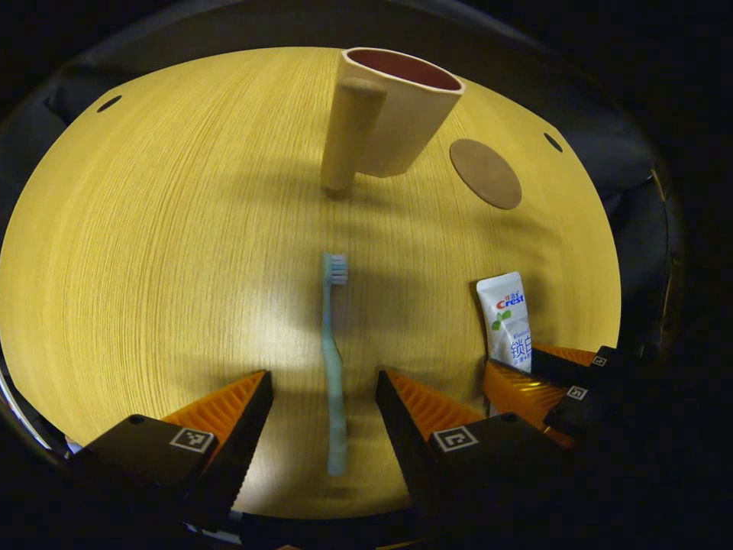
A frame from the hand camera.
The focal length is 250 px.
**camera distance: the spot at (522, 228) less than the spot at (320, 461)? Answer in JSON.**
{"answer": false}

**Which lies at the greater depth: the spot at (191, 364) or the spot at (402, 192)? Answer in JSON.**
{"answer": "spot at (402, 192)"}

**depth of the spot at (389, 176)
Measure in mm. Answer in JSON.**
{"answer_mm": 186}

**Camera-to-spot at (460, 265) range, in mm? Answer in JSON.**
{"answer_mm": 188}

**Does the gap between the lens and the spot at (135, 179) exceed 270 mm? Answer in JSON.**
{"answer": false}

